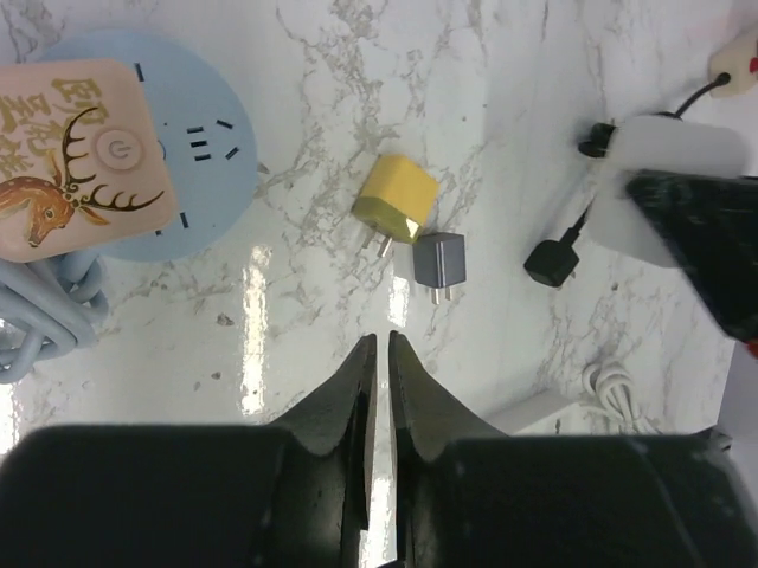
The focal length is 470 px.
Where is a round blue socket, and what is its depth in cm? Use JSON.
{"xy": [204, 129], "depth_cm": 21.8}
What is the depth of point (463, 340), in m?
0.379
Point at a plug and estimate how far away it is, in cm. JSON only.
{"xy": [441, 251], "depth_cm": 31.1}
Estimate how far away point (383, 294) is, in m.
0.327
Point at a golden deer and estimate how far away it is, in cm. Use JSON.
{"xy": [51, 201], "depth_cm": 14.4}
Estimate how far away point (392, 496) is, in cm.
37.0
